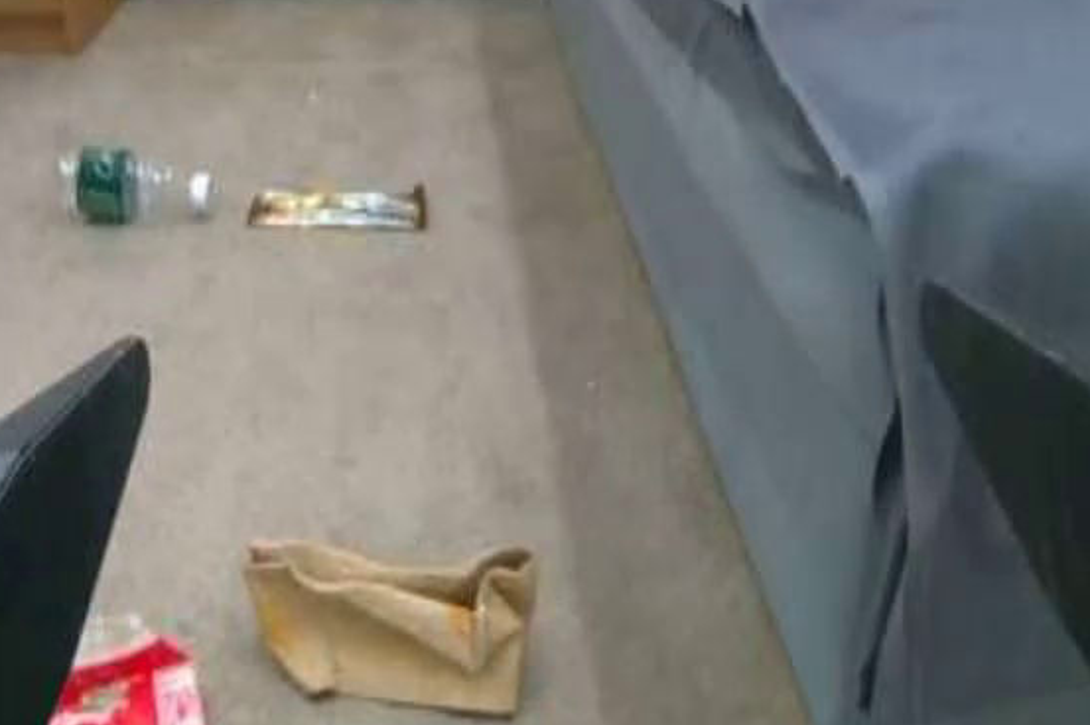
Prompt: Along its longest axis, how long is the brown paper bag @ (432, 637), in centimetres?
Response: 16.8 cm

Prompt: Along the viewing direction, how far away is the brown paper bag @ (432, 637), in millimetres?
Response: 588 mm

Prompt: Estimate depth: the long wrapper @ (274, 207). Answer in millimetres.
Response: 1147 mm

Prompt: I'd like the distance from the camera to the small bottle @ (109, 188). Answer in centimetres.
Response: 108.9 cm

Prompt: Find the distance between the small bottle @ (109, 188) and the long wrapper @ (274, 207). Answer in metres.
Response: 0.185 m

